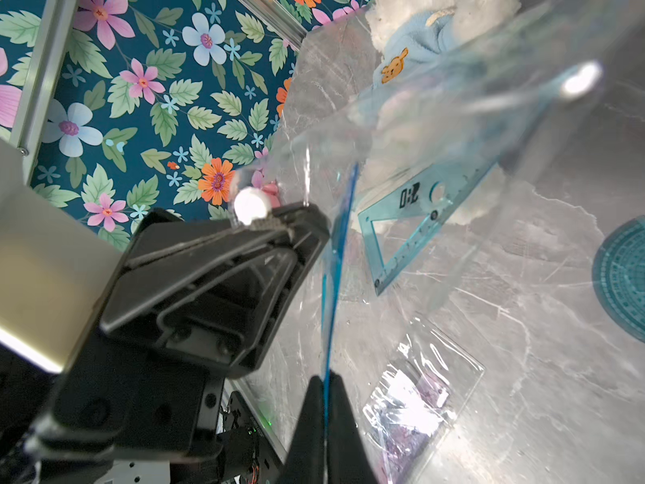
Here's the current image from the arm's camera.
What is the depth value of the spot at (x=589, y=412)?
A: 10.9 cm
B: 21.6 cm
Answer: B: 21.6 cm
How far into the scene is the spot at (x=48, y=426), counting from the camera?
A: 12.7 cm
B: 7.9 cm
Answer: B: 7.9 cm
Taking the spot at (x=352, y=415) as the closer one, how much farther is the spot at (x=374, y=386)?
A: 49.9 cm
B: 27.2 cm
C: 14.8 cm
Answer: B: 27.2 cm
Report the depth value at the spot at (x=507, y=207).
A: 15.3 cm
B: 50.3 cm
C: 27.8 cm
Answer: C: 27.8 cm
